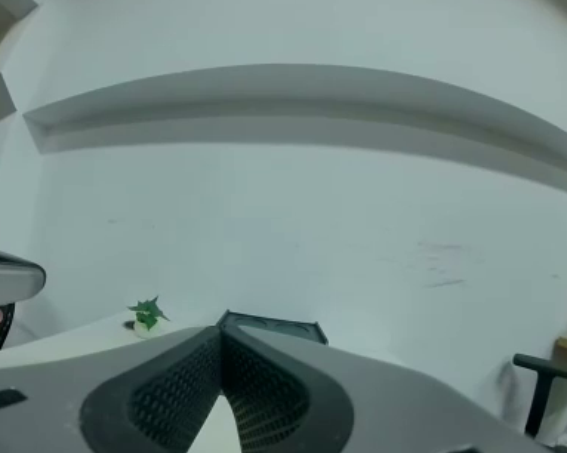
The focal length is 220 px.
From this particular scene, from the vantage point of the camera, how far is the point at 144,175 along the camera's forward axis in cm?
64.7

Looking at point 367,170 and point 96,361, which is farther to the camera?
point 367,170

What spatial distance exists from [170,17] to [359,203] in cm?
91.5

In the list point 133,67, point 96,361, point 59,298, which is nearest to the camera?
point 96,361

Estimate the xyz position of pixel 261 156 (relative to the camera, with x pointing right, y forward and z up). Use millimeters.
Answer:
(-62, 660, 214)

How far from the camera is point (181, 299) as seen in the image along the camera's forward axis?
60.8cm

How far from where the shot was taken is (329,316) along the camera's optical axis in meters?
0.615

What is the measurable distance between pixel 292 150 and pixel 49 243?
105.1cm

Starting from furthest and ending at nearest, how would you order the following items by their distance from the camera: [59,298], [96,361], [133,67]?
[59,298] > [133,67] > [96,361]

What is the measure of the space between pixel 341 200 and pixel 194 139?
501mm

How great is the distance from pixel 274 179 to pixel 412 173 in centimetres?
42.4

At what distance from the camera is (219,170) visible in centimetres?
65.3

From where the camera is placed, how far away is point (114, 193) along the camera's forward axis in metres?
0.638

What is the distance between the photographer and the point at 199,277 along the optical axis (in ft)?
2.024

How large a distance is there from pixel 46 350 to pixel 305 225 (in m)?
0.689

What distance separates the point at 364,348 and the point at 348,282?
20.0 cm

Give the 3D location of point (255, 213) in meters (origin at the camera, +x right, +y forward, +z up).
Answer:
(-0.080, 0.642, 0.036)

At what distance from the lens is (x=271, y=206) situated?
645 millimetres

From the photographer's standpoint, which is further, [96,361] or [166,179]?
[166,179]

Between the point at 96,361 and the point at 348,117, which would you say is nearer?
the point at 96,361

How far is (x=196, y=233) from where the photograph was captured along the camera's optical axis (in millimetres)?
631

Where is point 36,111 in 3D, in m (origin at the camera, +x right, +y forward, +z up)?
(-1.059, 0.519, 0.523)

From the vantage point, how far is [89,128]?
0.666 meters
